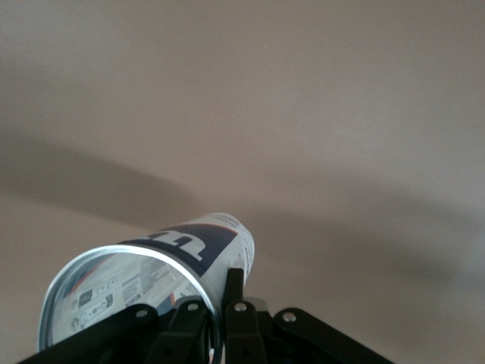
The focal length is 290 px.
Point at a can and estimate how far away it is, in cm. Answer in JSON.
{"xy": [157, 268], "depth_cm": 21.7}
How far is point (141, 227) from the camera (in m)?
0.423
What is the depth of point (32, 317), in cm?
43.5
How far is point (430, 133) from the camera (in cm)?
45.4
